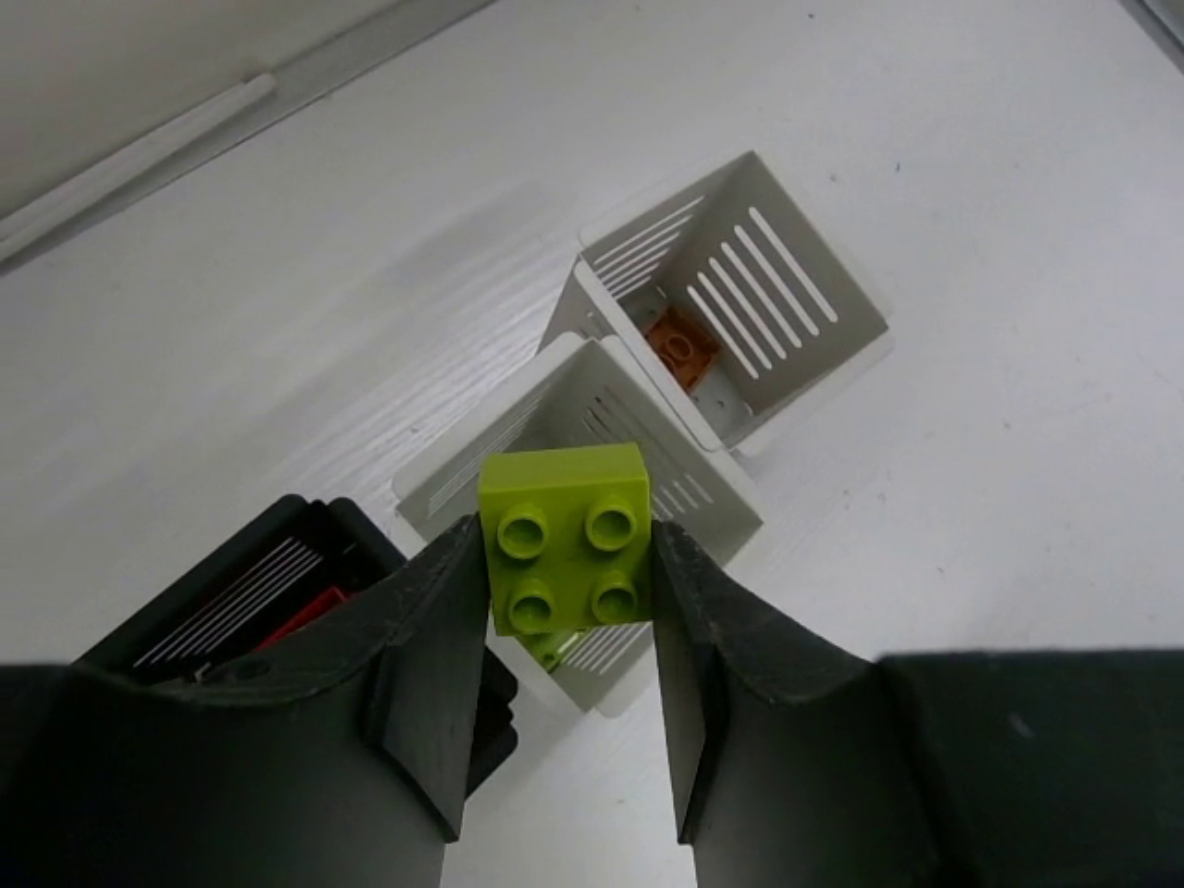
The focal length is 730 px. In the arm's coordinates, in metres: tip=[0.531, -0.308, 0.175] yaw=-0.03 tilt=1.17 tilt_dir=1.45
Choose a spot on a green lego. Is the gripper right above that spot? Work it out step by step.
Green lego: at (565, 513)
Where the gripper would land: (569, 533)
Error right in the image ~ -0.004 m
Error up in the image ~ 0.002 m
Image right, in the arm's axes = (cos(yaw), sin(yaw)) = (cos(-0.03), sin(-0.03)) = (1.000, -0.030)
Image up, in the arm's axes = (-sin(yaw), cos(yaw)) = (0.030, 1.000)
Move = error right * image right + error up * image up = -0.004 * (1.000, -0.030) + 0.002 * (0.030, 1.000) = (-0.004, 0.002) m
Target = tip + move = (0.531, -0.308) + (-0.004, 0.002) = (0.527, -0.306) m
Length of the move = sqrt((-0.004)**2 + 0.002**2) = 0.004 m
Lined up (within 0.02 m)? 0.004 < 0.02, so yes
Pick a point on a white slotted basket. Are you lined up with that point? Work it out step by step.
White slotted basket: at (722, 248)
Where the gripper would land: (569, 533)
Error right in the image ~ 0.075 m
Error up in the image ~ 0.127 m
Image right, in the arm's axes = (cos(yaw), sin(yaw)) = (cos(-0.03), sin(-0.03)) = (1.000, -0.030)
Image up, in the arm's axes = (-sin(yaw), cos(yaw)) = (0.030, 1.000)
Move = error right * image right + error up * image up = 0.075 * (1.000, -0.030) + 0.127 * (0.030, 1.000) = (0.079, 0.125) m
Target = tip + move = (0.531, -0.308) + (0.079, 0.125) = (0.610, -0.183) m
Length of the move = sqrt(0.079**2 + 0.125**2) = 0.148 m
Lined up (within 0.02 m)? 0.148 >= 0.02, so no
